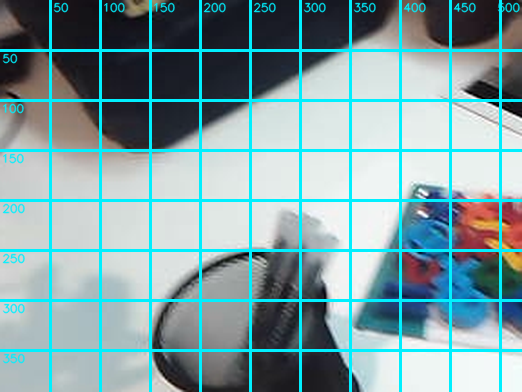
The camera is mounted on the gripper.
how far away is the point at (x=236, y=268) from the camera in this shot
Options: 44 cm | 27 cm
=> 44 cm
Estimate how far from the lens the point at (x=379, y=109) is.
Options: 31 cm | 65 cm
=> 65 cm
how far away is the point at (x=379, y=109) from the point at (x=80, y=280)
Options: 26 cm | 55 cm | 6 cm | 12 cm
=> 26 cm
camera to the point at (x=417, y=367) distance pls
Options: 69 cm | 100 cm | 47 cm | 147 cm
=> 47 cm
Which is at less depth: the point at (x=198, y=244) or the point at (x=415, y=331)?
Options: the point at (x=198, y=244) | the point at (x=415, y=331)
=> the point at (x=415, y=331)
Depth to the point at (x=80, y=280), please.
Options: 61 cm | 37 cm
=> 61 cm
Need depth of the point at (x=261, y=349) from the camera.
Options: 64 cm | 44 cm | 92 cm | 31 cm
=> 44 cm
